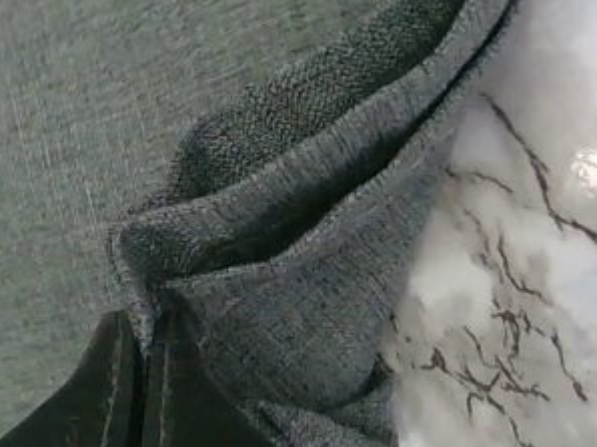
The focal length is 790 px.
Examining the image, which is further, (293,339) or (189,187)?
(293,339)

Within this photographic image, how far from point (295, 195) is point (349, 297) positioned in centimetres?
3.1

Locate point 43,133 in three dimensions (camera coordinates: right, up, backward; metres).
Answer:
(-0.066, 0.023, -0.197)

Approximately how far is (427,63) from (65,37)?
8.9 cm

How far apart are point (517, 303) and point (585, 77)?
49mm

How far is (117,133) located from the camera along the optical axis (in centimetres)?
19.2

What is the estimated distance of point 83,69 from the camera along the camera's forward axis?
0.627 feet

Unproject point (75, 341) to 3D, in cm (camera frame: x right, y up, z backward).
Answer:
(-6.0, -3.2, -20.5)

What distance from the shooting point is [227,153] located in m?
0.16

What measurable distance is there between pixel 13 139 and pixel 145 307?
8.3 cm

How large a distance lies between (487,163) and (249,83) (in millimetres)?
55

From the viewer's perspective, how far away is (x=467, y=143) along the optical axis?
0.17 meters

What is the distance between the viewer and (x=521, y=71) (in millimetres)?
169

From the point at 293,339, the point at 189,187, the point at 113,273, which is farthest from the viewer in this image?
the point at 113,273

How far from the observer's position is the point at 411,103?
166mm

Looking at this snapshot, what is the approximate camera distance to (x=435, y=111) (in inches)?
6.62

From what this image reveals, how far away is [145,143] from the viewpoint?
0.19 meters

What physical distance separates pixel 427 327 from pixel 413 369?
0.01 metres

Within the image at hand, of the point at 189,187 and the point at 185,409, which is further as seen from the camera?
the point at 189,187

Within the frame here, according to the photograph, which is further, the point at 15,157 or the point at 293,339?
the point at 15,157

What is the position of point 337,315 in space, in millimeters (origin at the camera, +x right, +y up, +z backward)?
(8, -21, -182)

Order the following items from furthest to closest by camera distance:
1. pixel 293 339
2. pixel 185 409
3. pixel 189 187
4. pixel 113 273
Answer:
pixel 113 273 → pixel 293 339 → pixel 189 187 → pixel 185 409

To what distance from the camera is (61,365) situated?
0.679 feet
